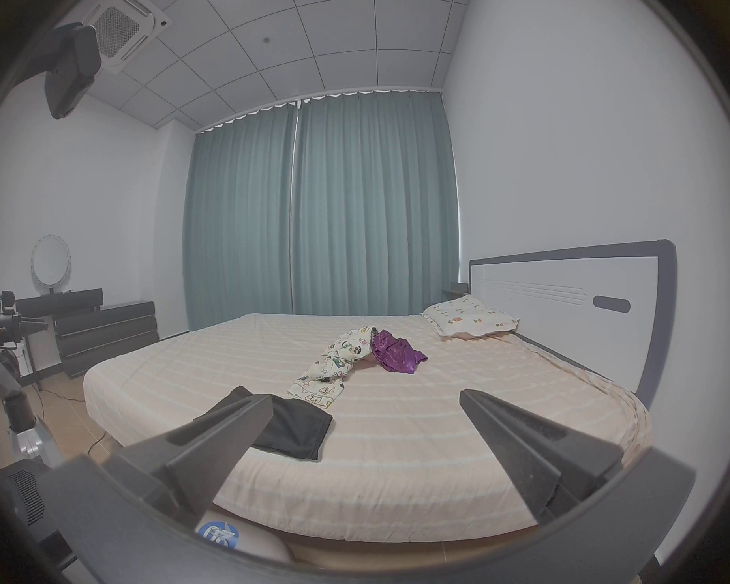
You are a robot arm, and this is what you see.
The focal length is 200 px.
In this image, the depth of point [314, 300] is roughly 2.05 meters.
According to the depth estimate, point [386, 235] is 1.94 meters from the camera.
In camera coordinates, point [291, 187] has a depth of 1.94 meters.
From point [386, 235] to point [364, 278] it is 0.47 meters.
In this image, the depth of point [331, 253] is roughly 1.99 meters.
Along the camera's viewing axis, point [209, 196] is 2.00 meters out.
